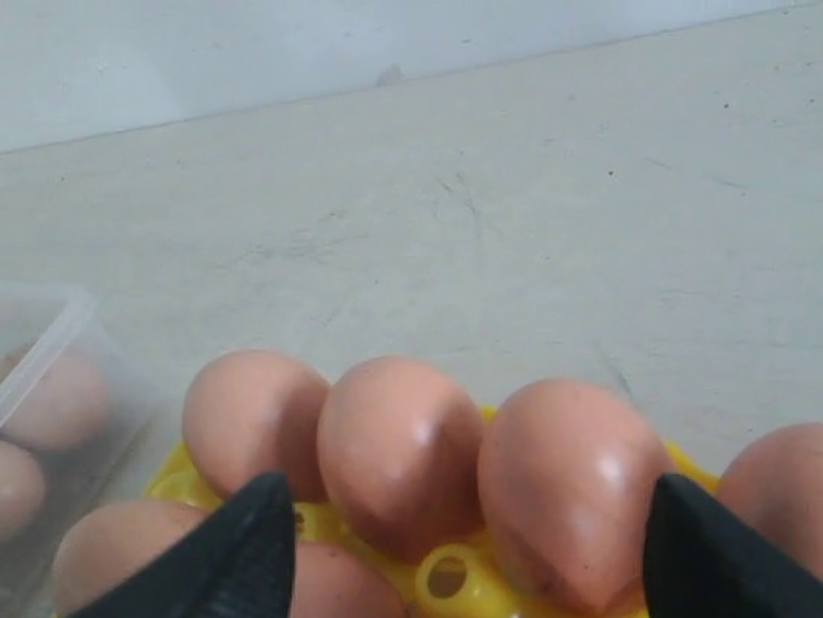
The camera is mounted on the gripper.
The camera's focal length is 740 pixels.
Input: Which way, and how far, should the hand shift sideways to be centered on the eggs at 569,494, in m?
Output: Right: 0.019 m.
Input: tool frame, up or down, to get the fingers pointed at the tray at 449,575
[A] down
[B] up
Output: [A] down
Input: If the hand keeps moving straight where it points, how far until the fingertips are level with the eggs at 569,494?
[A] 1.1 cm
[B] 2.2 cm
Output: [B] 2.2 cm
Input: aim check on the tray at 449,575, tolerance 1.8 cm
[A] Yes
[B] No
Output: [B] No
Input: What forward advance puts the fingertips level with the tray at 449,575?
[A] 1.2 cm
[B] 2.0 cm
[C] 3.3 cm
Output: [C] 3.3 cm
